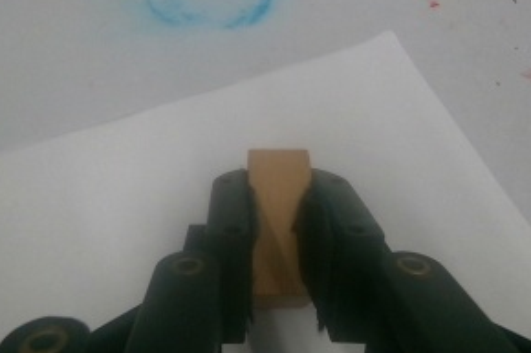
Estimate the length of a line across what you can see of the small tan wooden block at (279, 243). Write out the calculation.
Actual size: about 3.8 cm
Edges: (279, 150), (279, 306)
Size in pixels = 306 - 150 = 156 px
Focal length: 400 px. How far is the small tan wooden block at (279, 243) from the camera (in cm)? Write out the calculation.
Depth = focal length * actual size / size in pixels = 400 * 3.8 / 156 = 9.7 cm
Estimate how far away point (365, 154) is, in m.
0.124
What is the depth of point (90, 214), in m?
0.115
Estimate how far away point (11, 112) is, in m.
0.128
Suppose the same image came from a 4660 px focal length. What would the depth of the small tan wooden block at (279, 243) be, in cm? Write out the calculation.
Depth = focal length * actual size / size in pixels = 4660 * 3.8 / 156 = 113.5 cm
